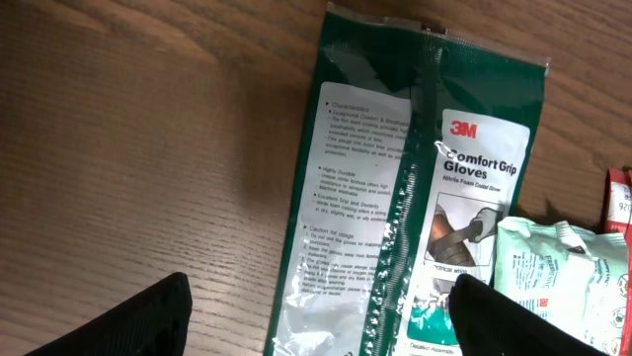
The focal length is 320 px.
1. Is the red snack bag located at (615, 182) to your left, gripper-wise? Return a boolean.
false
2. If the gripper moves 46mm in the direction it points, is it still short of the red snack bag, or not? Return a boolean.
true
